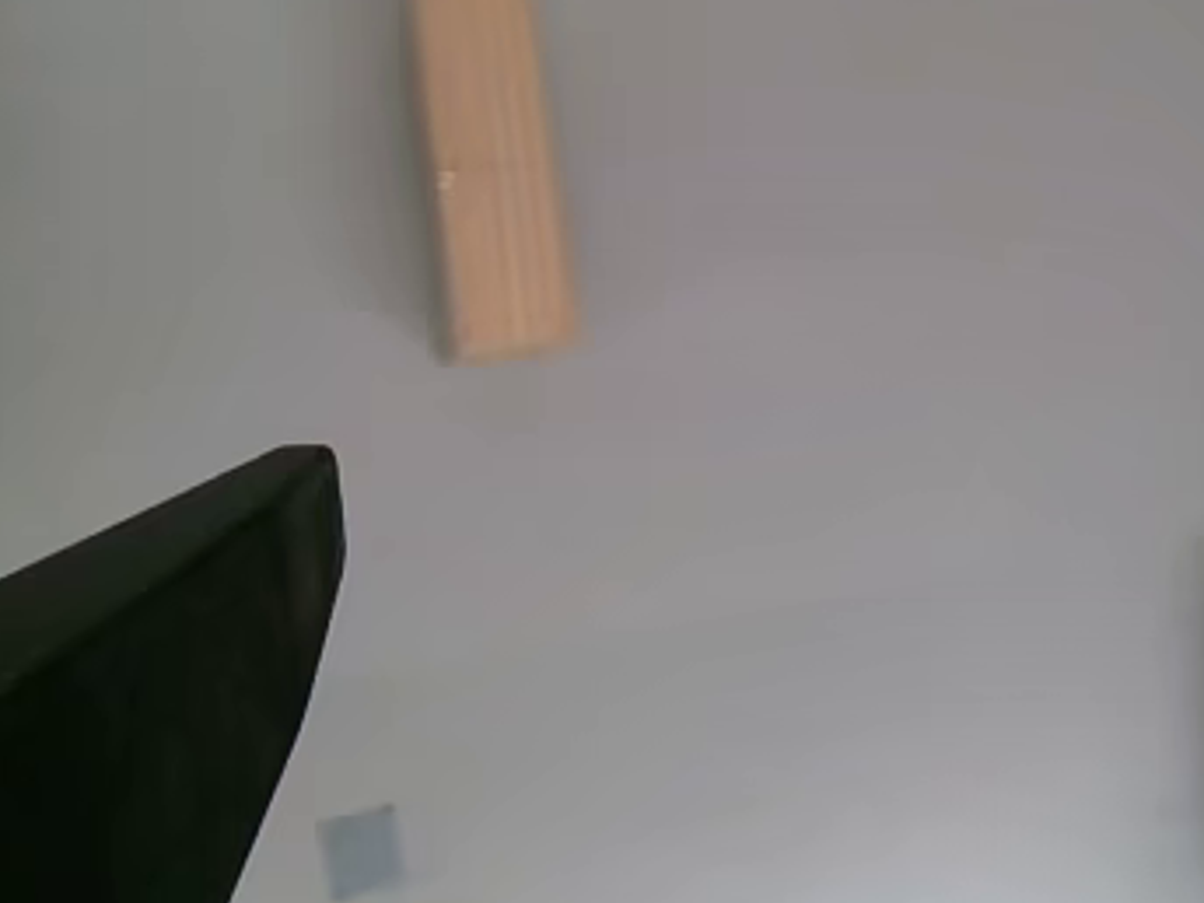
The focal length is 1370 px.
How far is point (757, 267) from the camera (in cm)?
50.4
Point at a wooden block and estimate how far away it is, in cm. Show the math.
Location: (509, 288)
Edges: (432, 163), (550, 148)
Span in pixels = sqrt((550 - 432)^2 + (163 - 148)^2) = 119 px
Physical span ≈ 3.6 cm
Distance from the camera = focal length * physical span / span in pixels = 1370 * 3.6 / 119 = 41.4 cm
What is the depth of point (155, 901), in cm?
8.0
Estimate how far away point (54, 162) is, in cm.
44.3
